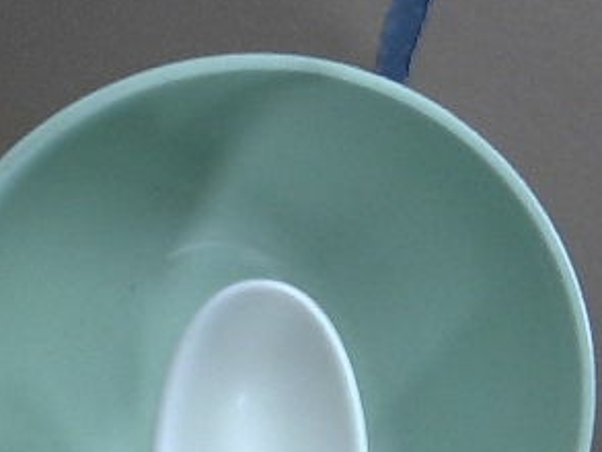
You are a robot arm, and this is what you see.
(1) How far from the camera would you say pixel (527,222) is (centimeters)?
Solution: 18.9 centimeters.
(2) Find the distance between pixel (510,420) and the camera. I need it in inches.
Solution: 8.1 inches.
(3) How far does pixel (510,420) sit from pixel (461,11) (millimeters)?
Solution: 99 millimeters.
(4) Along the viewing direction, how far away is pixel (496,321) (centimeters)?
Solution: 20.5 centimeters.
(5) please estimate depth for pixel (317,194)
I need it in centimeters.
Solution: 21.2 centimeters.
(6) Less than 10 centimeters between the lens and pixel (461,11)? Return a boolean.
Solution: False
